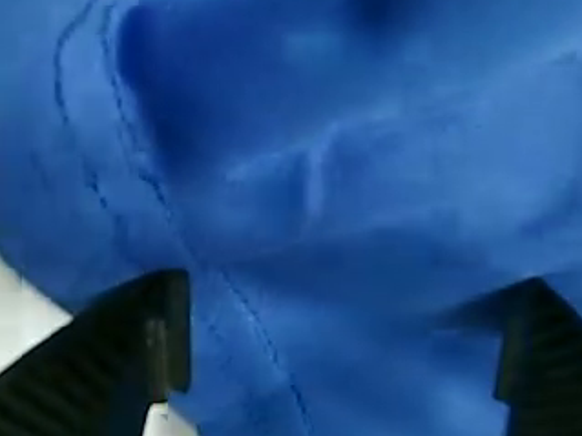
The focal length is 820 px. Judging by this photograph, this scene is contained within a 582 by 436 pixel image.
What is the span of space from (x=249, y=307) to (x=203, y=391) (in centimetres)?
2.0

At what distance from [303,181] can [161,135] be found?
0.021 metres

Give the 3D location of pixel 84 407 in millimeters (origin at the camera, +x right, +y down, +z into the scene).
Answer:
(-25, 23, 98)

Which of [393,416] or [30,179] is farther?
[393,416]

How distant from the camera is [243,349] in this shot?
13.4 centimetres

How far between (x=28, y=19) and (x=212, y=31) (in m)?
0.022

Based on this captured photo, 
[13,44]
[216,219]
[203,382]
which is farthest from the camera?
[203,382]

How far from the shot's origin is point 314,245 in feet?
0.399

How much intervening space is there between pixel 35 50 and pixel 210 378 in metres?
0.064

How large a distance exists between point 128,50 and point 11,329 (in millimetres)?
51

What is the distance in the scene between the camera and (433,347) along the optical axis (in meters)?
0.136

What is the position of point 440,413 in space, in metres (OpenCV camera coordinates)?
(0.025, 0.033, 0.143)

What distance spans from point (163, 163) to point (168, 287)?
0.020m

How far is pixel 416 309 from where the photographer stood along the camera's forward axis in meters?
0.131

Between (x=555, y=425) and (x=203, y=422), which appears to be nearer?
(x=555, y=425)

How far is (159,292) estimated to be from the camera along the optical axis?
120 mm

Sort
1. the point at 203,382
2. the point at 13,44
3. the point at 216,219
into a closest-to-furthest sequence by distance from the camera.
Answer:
1. the point at 13,44
2. the point at 216,219
3. the point at 203,382

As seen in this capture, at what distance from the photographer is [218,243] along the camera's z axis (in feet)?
0.391

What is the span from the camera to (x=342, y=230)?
0.120 metres

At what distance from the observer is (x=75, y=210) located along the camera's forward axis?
11.2cm

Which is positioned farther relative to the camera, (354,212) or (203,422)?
(203,422)

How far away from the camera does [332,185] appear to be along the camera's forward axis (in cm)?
11.5

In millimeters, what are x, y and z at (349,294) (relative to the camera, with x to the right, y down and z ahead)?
(9, 12, 129)
